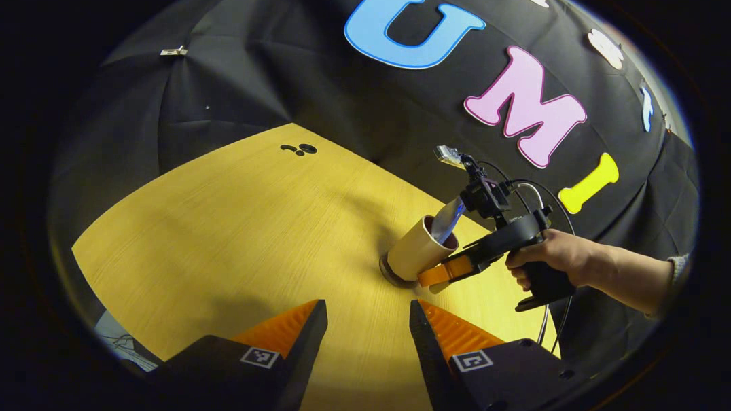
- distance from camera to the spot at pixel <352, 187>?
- approximately 53.3cm
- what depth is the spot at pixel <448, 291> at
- approximately 38.6cm
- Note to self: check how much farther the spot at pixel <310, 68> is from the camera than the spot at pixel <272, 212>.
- approximately 16.9cm
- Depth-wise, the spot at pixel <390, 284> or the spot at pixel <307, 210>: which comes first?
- the spot at pixel <390, 284>
